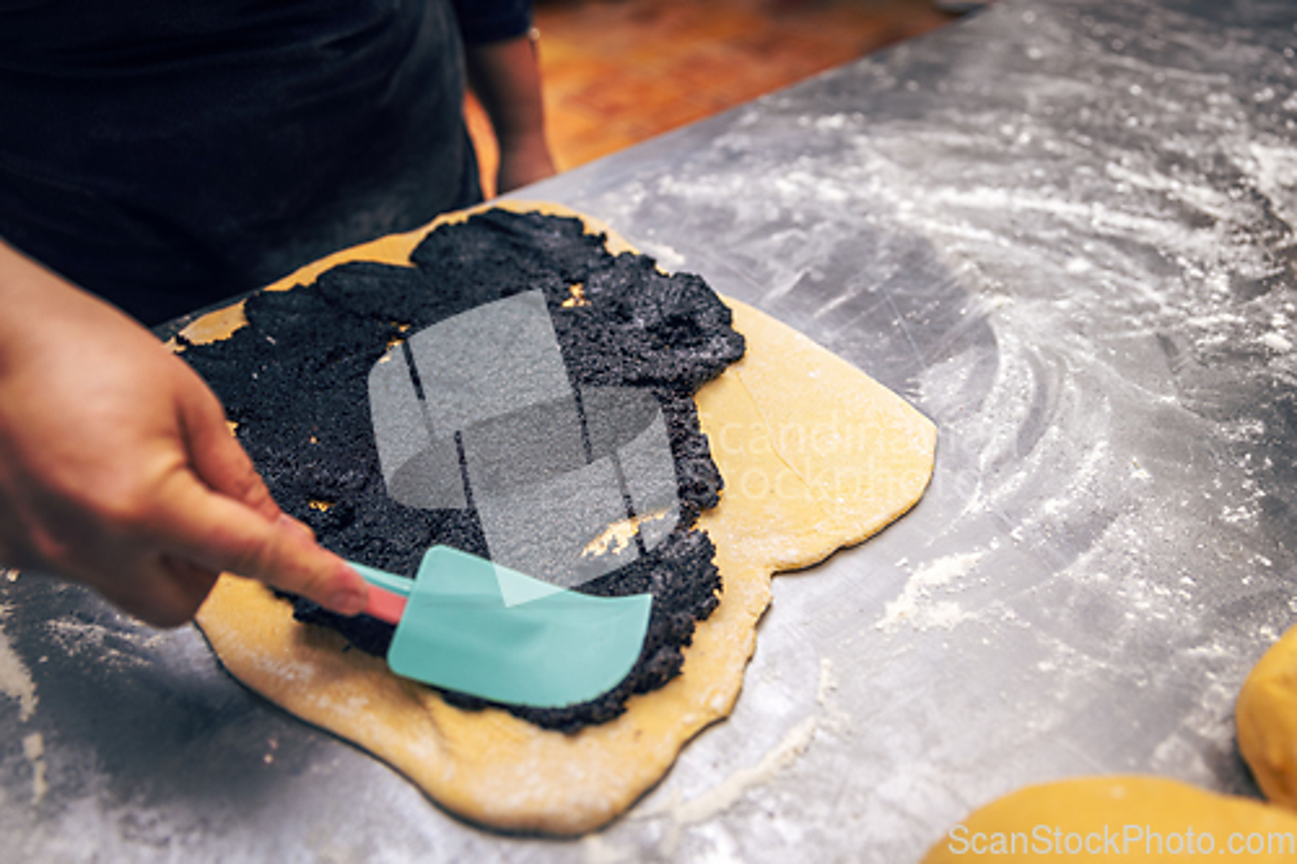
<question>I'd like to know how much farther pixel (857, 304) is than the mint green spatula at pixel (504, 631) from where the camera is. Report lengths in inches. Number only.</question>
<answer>7.0</answer>
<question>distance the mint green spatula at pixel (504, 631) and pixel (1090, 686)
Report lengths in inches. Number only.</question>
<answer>9.4</answer>
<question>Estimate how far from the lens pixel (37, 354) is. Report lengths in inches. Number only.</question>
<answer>11.7</answer>
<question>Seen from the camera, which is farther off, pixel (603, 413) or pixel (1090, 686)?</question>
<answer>pixel (603, 413)</answer>
